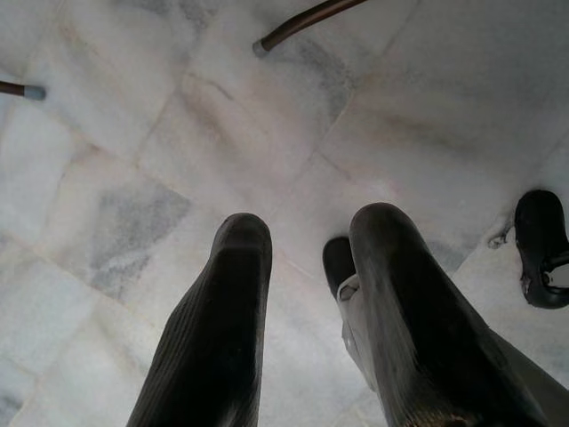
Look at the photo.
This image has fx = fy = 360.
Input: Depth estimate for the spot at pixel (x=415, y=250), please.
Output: 7.8 centimetres
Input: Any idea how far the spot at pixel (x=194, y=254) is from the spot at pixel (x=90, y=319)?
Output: 25.7 centimetres
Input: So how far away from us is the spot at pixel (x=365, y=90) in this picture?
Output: 61.9 centimetres
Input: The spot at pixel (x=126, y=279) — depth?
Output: 69.0 centimetres
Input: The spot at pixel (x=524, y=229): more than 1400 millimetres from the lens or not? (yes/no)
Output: No
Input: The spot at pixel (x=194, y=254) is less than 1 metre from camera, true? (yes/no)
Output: Yes
